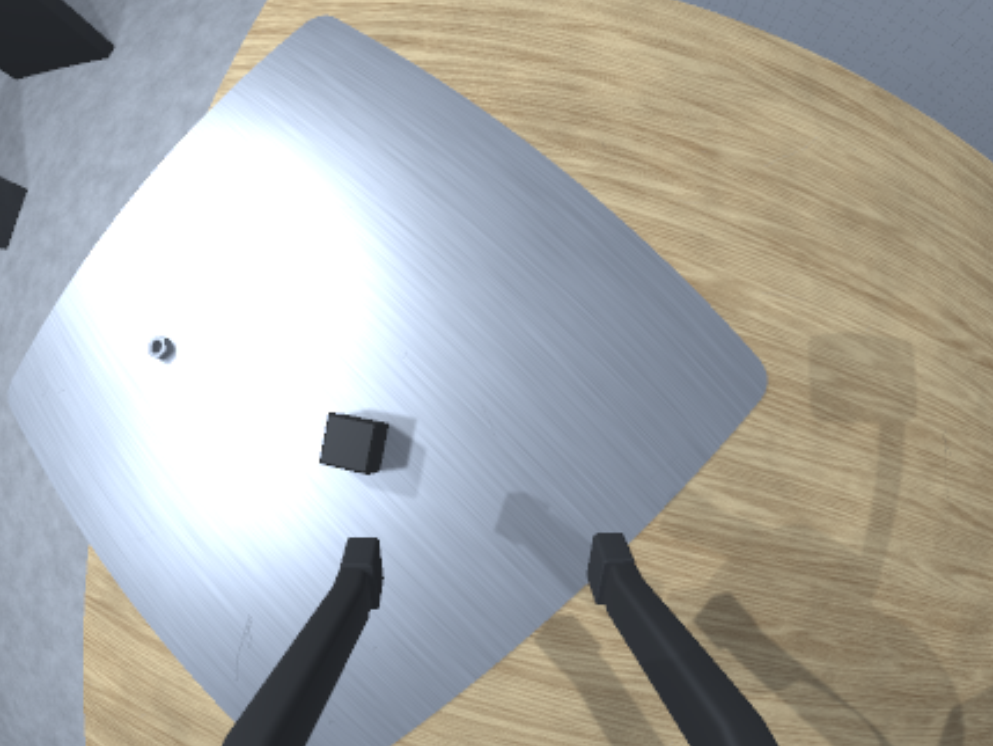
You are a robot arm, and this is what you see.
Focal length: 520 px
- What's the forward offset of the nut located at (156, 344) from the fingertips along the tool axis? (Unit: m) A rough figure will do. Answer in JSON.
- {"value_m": 0.12}
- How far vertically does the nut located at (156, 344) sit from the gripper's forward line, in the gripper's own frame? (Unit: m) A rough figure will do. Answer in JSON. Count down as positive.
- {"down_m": -0.04}
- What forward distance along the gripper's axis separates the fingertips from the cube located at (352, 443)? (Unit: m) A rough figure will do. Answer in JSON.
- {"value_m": 0.07}
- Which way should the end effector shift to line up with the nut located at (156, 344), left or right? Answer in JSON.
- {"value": "left"}
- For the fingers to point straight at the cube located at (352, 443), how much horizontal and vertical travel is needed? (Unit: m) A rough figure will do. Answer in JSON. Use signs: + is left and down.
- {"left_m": 0.06, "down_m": -0.01}
